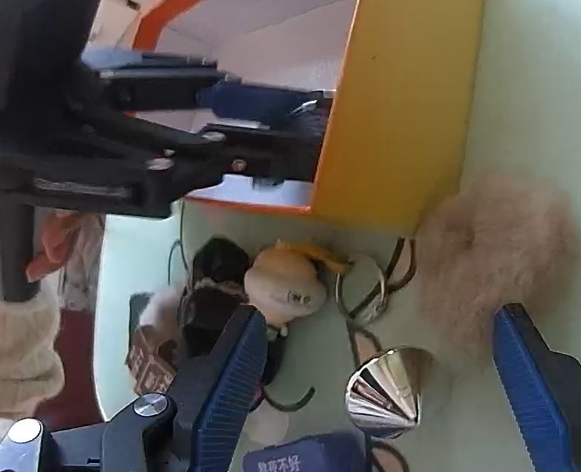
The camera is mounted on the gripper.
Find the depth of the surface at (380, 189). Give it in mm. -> approx. 160 mm
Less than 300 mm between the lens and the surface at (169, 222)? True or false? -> false
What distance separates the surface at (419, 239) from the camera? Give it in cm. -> approx. 17.3 cm
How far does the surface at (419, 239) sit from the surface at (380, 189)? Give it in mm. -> approx. 29 mm
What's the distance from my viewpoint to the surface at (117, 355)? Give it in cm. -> approx. 45.7 cm
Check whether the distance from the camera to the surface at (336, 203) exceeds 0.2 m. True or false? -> false
